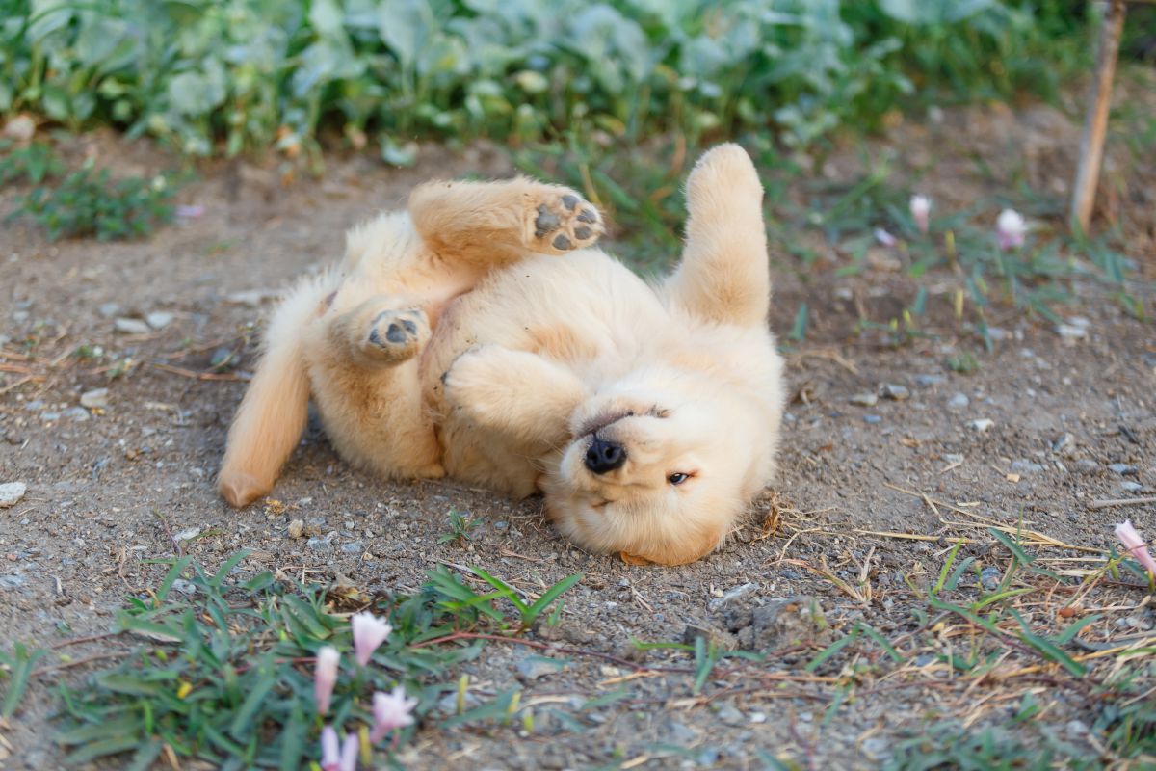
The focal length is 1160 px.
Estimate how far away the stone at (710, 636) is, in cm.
268.2
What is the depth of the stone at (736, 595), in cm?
294.3
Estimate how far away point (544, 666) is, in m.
2.553
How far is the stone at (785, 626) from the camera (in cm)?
268.4
